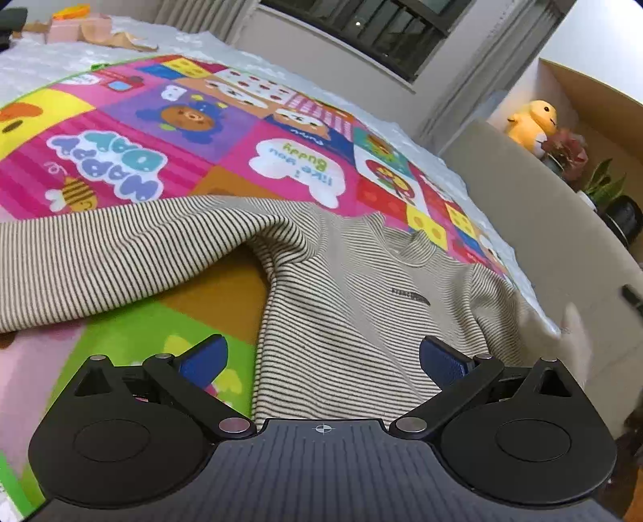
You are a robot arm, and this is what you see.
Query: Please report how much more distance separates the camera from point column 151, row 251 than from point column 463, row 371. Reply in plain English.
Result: In this image, point column 151, row 251 is behind point column 463, row 371 by roughly 0.071 m.
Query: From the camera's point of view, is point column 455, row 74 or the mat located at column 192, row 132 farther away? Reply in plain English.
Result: Between the mat located at column 192, row 132 and point column 455, row 74, the more distant from the lens is point column 455, row 74.
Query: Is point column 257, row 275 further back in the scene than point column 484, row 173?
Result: No.
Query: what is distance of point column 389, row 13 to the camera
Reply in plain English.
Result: Point column 389, row 13 has a depth from the camera of 1.516 m.
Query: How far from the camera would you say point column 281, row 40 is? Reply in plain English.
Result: The distance between the lens and point column 281, row 40 is 1.563 m.
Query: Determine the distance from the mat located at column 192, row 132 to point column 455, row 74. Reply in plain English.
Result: The mat located at column 192, row 132 and point column 455, row 74 are 2.168 m apart.
